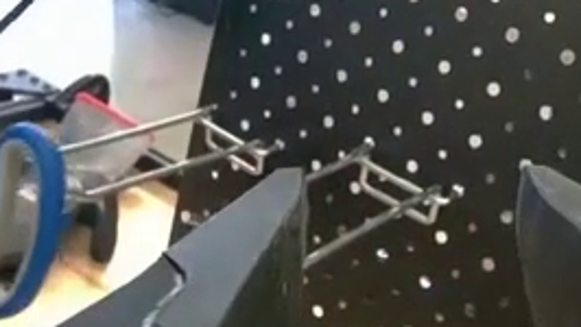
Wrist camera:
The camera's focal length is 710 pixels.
[request] The spot at (129, 62) and the spot at (75, 319): which one is nearer to the camera?
(a) the spot at (129, 62)
(b) the spot at (75, 319)
[reply] (b)
[request] Tell me how far it is between the spot at (221, 70) and the spot at (282, 249).
(a) 0.55 m
(b) 0.92 m
(c) 0.32 m
(d) 1.56 m
[reply] (c)
[request] So is the spot at (221, 70) further from the camera than 0.7 m, would you say?
(a) No
(b) Yes
[reply] (a)
[request] Distance of the spot at (378, 291) from the lens?
(a) 0.37 m
(b) 0.53 m
[reply] (a)
[request] Find the distance between the spot at (365, 206) and the camera.
(a) 0.36 m
(b) 0.23 m
[reply] (a)
[request] Check: the spot at (282, 249) nearer than 0.05 m to camera?
(a) No
(b) Yes
[reply] (a)
[request] What distance is the spot at (158, 94) from the camera at?
(a) 5.15 m
(b) 2.72 m
[reply] (b)
